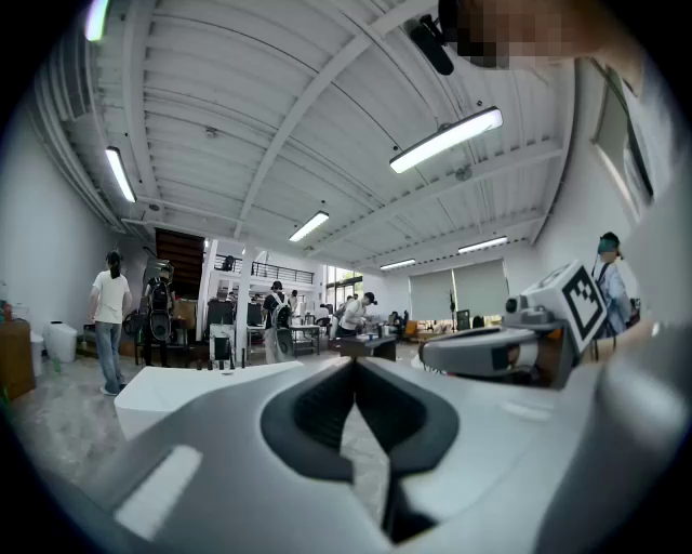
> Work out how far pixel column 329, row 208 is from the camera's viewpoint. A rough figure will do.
2.6m.
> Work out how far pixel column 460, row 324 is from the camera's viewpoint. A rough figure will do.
4.2m.
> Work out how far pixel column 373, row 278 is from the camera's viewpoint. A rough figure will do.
5.5m.
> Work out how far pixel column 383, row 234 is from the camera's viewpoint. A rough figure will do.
3.6m.
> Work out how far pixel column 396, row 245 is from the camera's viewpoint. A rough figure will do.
4.1m.
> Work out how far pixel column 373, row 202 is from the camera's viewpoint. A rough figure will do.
2.5m.
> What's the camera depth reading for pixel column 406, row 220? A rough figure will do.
3.0m.
